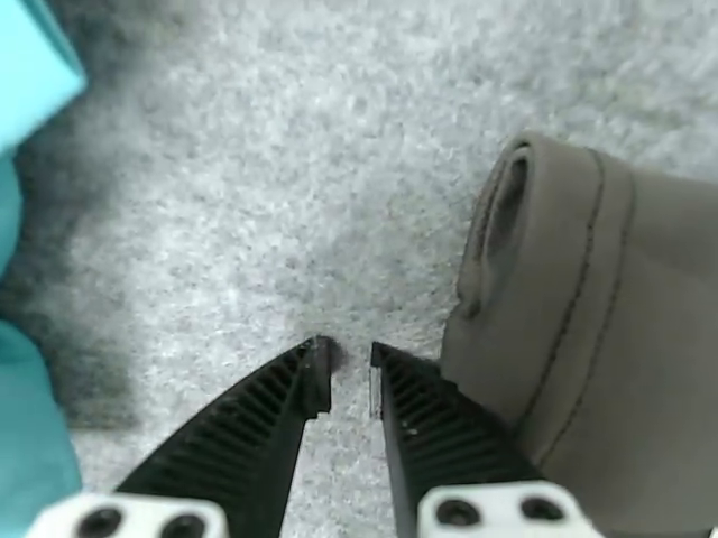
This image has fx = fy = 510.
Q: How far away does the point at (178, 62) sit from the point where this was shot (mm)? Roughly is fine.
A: 96
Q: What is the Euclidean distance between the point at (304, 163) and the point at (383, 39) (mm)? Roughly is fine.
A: 27
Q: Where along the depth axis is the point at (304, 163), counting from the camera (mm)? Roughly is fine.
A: 103
